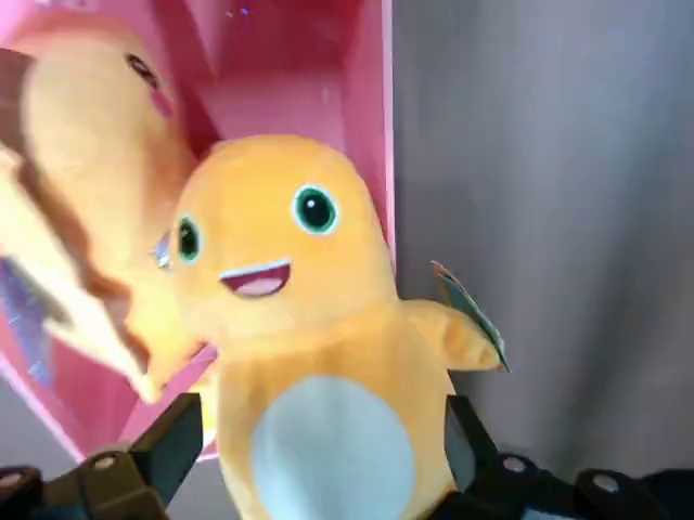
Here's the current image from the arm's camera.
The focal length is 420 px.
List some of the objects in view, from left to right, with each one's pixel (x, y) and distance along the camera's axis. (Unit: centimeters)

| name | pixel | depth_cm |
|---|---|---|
| orange plush toy | [97, 160] | 17.2 |
| pink box | [321, 69] | 28.0 |
| orange plush toy | [333, 387] | 19.8 |

